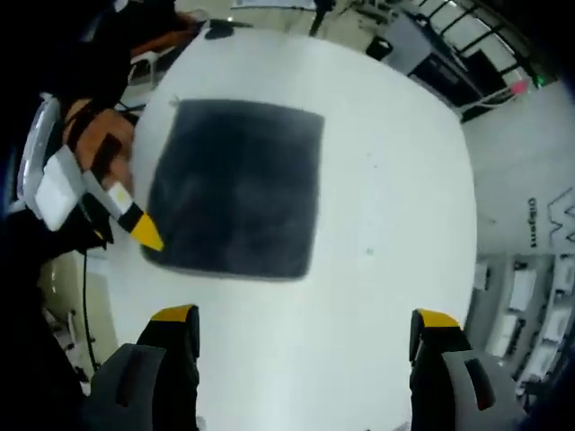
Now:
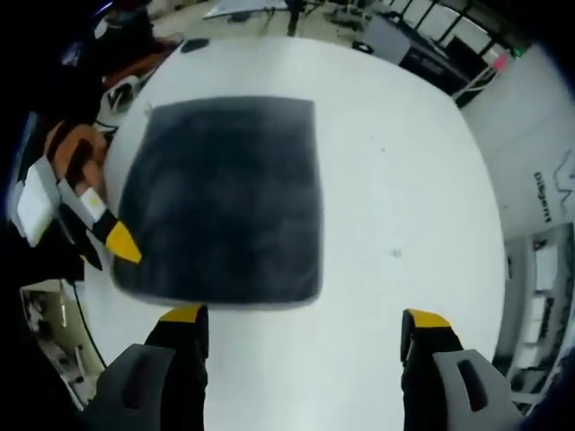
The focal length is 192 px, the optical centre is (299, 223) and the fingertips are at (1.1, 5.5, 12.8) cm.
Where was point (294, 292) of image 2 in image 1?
[285, 272]
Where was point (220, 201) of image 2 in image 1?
[236, 199]
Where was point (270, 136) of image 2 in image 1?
[283, 145]
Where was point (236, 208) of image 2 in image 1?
[249, 206]
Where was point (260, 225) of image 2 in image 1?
[266, 220]
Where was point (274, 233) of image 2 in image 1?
[277, 227]
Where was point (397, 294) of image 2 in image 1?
[368, 285]
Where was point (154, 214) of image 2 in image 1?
[178, 208]
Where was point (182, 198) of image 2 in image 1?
[204, 196]
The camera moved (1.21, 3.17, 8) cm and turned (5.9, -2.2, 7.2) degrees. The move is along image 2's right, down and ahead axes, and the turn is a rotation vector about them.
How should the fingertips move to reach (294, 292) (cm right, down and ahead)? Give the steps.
In image 1: (285, 272)
Lens distortion: small
With the camera's turn undone = (285, 272) rotated by (-5.9, 2.2, -7.2) degrees = (300, 295)
Parallax in x = 300 - 294 = 6 px, too small to triangulate
Estimated depth ~ 23.8 cm
Right of the camera ~ -0.7 cm
Down from the camera ~ 8.9 cm
From the fingertips = (right, down, depth) - fingertips = (-0.7, 8.9, 23.8) - (1.1, 5.5, 12.8) = (-1.8, 3.4, 11.0) cm
Between the fingers? no
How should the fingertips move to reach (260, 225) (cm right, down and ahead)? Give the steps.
In image 1: (266, 220)
Lens distortion: small
With the camera's turn undone = (266, 220) rotated by (-5.9, 2.2, -7.2) degrees = (275, 243)
Parallax in y = 243 - 225 = 18 px
Pixels from centre = 243 - 223 = 20 px
Depth = (focal length * move down - pixels from centre * move ahead) / parallax = (192 * 3.17 - 20 * 8) / 18 = (608.64 - 160) / 18 = 448.64 / 18 = 24.9 cm
Right of the camera = (x - centre x) * depth / focal length = (260 - 299) * 24.9 / 192 = -5.1 cm
Down from the camera = (y - centre y) * depth / focal length = (225 - 223) * 24.9 / 192 = 0.3 cm
From the fingertips = (right, down, depth) - fingertips = (-5.1, 0.3, 24.9) - (1.1, 5.5, 12.8) = (-6.2, -5.2, 12.1) cm
Between the fingers? no
